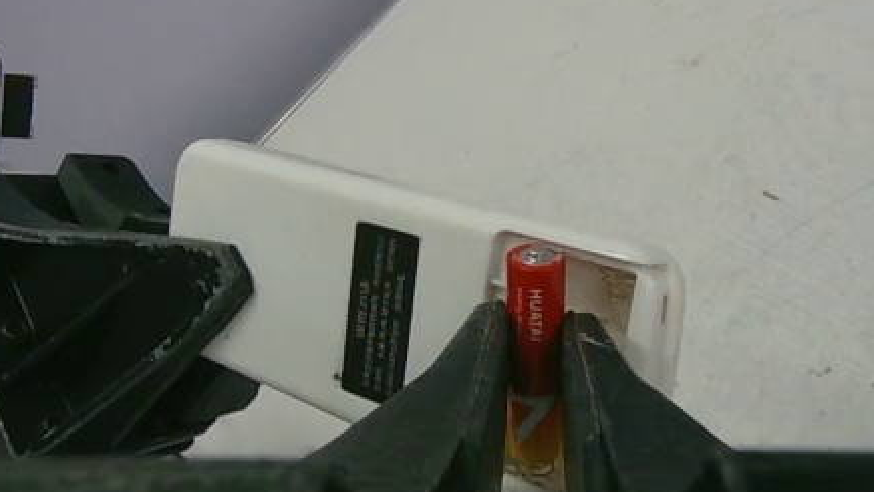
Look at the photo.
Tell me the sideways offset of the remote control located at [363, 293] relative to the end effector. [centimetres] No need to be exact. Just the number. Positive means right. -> -4
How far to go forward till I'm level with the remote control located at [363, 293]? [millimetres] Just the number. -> 19
